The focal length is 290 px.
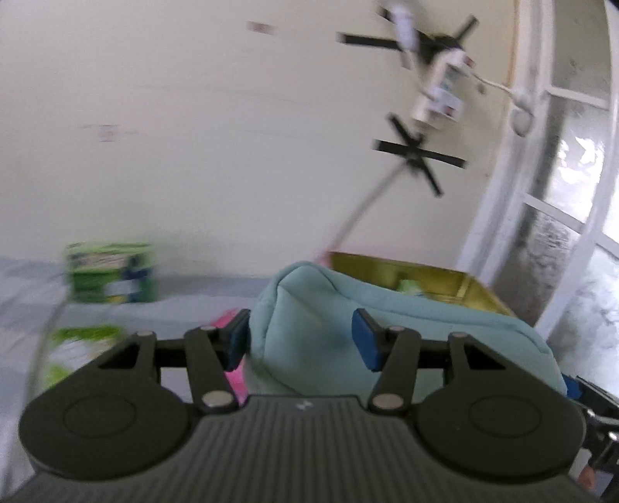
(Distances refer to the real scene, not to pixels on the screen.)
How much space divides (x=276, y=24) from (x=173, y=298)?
0.410m

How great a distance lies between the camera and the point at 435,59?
1.180 feet

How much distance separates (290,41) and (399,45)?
0.562 ft

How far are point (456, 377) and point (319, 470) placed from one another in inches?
1.81

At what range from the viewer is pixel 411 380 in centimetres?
6.8

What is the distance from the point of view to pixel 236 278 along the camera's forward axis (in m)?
0.466

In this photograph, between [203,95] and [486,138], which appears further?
[486,138]

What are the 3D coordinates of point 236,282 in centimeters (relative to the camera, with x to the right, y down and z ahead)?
(-11.4, 4.8, 45.6)

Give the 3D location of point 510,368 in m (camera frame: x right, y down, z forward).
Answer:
(0.061, 0.034, 0.064)

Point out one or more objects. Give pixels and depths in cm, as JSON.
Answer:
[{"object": "green packet", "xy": [77, 348], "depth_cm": 23.1}, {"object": "green carton", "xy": [110, 279], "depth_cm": 30.0}]

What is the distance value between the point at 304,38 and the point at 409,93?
0.636 ft

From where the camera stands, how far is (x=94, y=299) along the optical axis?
302mm

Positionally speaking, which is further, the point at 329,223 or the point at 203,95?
the point at 329,223

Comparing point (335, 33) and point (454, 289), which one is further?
point (454, 289)

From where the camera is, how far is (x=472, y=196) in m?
0.537

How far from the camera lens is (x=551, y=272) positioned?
0.433 m

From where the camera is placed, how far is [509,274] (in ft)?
1.793

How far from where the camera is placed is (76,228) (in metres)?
0.341
